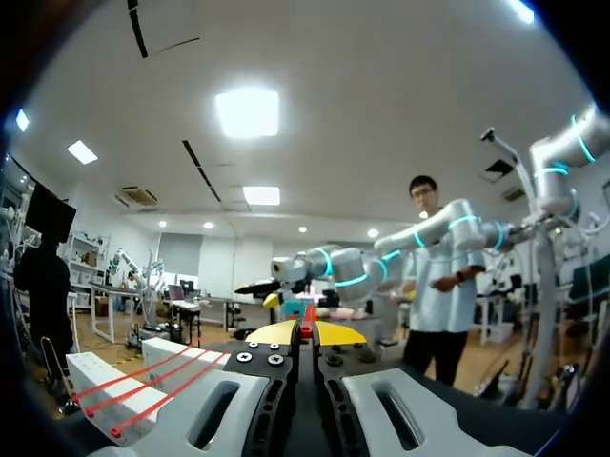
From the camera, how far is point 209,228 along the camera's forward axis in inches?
187.47

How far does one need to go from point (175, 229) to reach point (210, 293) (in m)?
2.096

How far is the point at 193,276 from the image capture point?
5008mm

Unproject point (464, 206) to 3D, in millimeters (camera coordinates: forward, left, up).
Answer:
(578, -570, 109)

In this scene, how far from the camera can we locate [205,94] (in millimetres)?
1372

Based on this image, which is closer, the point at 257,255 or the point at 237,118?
the point at 237,118

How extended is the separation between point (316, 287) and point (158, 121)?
453.1 cm

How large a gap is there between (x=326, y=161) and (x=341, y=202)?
126.0 cm

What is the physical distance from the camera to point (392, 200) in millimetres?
3546

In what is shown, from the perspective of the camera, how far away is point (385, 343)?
2.156 metres

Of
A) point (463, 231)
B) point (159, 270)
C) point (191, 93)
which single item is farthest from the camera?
point (159, 270)

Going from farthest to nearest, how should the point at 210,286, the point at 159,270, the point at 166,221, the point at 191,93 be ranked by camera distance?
the point at 210,286 > the point at 166,221 > the point at 159,270 > the point at 191,93

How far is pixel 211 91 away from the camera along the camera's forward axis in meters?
1.359

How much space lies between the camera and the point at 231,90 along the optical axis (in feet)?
4.586

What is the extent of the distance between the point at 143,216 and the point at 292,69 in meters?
4.882

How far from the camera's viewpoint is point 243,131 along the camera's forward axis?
74.40 inches

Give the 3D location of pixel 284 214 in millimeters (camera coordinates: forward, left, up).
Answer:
(4118, 514, 431)

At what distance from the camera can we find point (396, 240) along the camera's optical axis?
2.849ft

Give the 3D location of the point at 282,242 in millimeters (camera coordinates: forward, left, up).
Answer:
(5451, 731, -181)

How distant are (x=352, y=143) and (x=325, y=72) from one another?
1.006 meters

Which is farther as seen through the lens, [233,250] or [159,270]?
[233,250]

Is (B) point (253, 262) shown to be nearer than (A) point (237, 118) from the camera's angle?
No

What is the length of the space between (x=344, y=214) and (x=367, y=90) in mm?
2948
